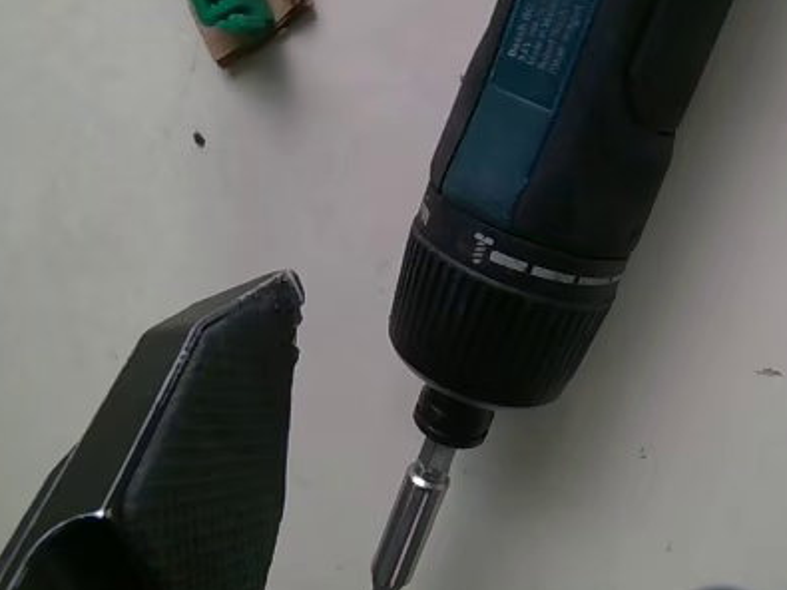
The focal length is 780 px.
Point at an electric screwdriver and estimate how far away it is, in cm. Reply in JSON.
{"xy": [630, 58], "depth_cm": 11.6}
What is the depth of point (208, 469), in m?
0.073
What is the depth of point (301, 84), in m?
0.159
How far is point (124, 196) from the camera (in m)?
0.175
